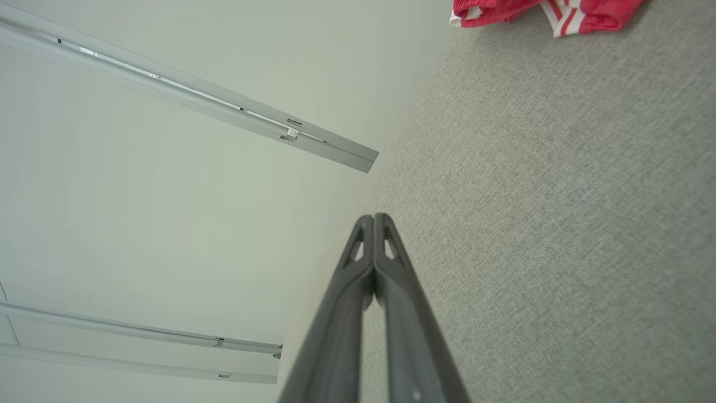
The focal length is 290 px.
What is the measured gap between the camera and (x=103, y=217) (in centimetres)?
82.3

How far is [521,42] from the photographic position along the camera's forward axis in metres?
0.210

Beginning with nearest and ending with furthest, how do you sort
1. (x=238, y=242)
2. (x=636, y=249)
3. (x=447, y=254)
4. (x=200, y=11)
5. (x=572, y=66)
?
1. (x=636, y=249)
2. (x=572, y=66)
3. (x=447, y=254)
4. (x=200, y=11)
5. (x=238, y=242)

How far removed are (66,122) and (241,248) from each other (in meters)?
0.539

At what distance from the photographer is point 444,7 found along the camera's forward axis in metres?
0.585

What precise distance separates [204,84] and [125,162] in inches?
12.32

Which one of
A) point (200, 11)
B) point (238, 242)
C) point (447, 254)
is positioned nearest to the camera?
point (447, 254)

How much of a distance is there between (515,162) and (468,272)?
3.09 inches

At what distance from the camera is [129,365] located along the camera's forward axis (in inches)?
40.09

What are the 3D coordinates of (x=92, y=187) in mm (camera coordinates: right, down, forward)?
(-713, -36, 763)

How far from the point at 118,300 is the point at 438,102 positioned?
1.285m

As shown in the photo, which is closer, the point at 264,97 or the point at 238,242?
the point at 264,97

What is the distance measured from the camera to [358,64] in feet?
2.110

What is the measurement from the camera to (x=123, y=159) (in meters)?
0.727

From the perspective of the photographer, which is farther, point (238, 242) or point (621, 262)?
point (238, 242)

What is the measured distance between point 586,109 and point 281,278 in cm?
103.8

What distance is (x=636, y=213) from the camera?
0.117 meters

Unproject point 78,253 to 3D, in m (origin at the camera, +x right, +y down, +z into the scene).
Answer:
(-0.877, 0.163, 0.887)

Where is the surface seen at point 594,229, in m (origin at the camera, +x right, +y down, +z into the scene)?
(0.111, 0.013, 0.131)

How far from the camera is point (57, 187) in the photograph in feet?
2.464

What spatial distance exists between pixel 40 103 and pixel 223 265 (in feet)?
2.050

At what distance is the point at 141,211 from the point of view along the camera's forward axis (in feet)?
2.698
